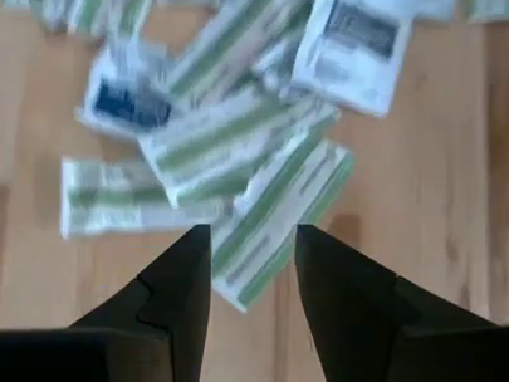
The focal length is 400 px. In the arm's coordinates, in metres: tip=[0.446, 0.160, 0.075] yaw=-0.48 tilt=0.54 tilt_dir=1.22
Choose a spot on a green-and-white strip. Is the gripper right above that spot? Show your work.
Green-and-white strip: at (282, 212)
Where the gripper would land: (254, 241)
Error right in the picture ≈ 0.012 m
Error up in the picture ≈ 0.013 m
Picture right, in the arm's axes = (cos(yaw), sin(yaw)) = (cos(-0.48), sin(-0.48)) = (0.887, -0.462)
Picture up, in the arm's axes = (-sin(yaw), cos(yaw)) = (0.462, 0.887)
Move = error right · picture right + error up · picture up = 0.012 · (0.887, -0.462) + 0.013 · (0.462, 0.887) = (0.017, 0.006) m
Target = tip + move = (0.446, 0.160) + (0.017, 0.006) = (0.463, 0.166) m
Distance to move = √(0.017² + 0.006²) = 0.018 m
Lined up (within 0.02 m)? 0.018 < 0.02, so yes
